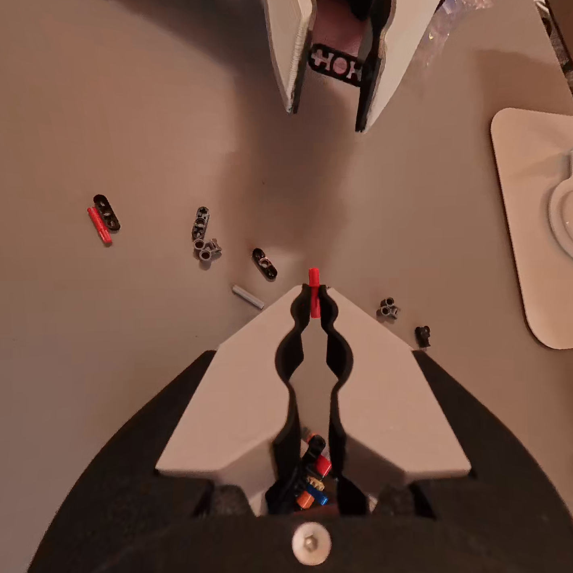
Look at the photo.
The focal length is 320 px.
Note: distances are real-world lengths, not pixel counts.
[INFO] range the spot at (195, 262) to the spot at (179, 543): 18.9 cm
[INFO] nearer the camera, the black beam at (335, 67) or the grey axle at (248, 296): the black beam
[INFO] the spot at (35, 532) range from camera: 16.9 cm
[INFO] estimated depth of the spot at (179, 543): 4.7 cm
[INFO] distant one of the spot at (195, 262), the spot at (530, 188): the spot at (530, 188)
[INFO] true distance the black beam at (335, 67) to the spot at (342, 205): 13.4 cm
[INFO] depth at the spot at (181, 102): 25.3 cm
